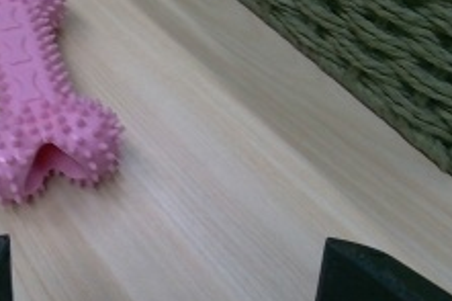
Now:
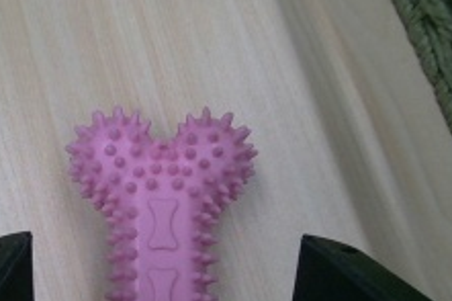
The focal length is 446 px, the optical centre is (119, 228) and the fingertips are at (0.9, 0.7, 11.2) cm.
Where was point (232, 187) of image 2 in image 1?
[57, 7]
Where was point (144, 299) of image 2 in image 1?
[16, 95]
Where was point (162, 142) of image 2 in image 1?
out of view
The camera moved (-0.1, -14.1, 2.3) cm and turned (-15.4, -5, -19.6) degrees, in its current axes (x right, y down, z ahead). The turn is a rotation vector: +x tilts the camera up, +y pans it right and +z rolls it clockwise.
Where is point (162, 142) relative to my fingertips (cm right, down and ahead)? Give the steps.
In image 1: out of view, so can't triangulate
Depth by eye ≈ 13.6 cm
Right of the camera = (x - centre x) × depth / focal length = (162 - 119) × 13.6 / 446 = 1.3 cm
Down from the camera = (y - centre y) × depth / focal length = (142 - 228) × 13.6 / 446 = -2.6 cm
From the fingertips = (right, down, depth) - fingertips = (1.3, -2.6, 13.6) - (0.9, 0.7, 11.2) = (0.4, -3.3, 2.4) cm
Is that point where the fingertips would close? no
